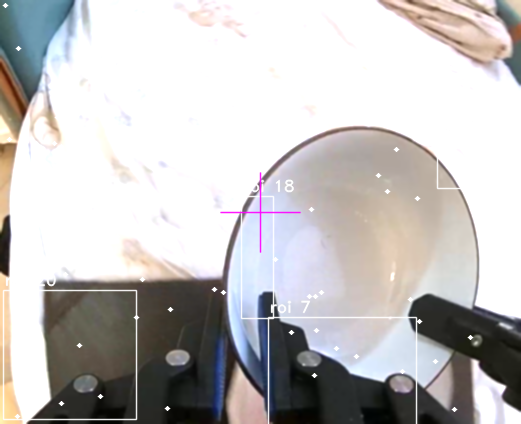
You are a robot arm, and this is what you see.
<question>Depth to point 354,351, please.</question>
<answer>5.4 inches.</answer>
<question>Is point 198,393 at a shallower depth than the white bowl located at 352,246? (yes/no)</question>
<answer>Yes.</answer>
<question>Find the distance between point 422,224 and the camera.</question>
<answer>5.2 inches.</answer>
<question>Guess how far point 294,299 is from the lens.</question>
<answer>5.5 inches.</answer>
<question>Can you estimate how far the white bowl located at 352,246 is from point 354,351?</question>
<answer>2.1 inches.</answer>
